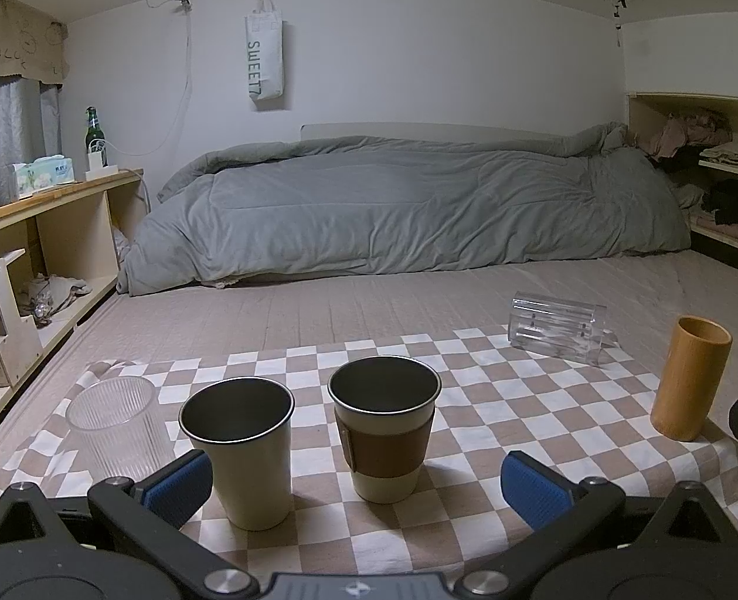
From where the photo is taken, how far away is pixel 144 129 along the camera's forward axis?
1278 millimetres

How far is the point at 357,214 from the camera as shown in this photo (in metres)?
1.152

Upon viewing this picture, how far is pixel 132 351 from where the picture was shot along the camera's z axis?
28.72 inches

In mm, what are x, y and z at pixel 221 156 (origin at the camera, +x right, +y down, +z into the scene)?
(-458, -462, 1274)

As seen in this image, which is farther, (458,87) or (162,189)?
(458,87)

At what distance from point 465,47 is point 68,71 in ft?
4.690

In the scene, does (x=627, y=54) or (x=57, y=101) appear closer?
(x=57, y=101)

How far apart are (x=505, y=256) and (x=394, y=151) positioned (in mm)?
498

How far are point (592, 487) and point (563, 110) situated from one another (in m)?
1.796

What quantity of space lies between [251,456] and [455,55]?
61.14 inches

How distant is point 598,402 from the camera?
443mm

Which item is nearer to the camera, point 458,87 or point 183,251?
point 183,251

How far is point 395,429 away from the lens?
0.957 feet

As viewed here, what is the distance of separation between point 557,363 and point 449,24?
135.9cm

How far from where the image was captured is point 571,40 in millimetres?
1419

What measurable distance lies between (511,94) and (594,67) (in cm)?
45.3

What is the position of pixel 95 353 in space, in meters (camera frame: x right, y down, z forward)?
(-0.518, 0.089, 0.708)

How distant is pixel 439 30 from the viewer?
134.7 cm

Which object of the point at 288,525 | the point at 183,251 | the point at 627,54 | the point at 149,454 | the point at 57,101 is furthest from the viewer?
the point at 627,54

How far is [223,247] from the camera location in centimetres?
105.6

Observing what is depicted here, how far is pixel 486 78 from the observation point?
1437mm

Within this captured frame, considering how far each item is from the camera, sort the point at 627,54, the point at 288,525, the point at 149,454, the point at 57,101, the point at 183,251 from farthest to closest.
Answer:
1. the point at 627,54
2. the point at 57,101
3. the point at 183,251
4. the point at 288,525
5. the point at 149,454

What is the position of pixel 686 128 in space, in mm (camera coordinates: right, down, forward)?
(1296, -749, 1349)
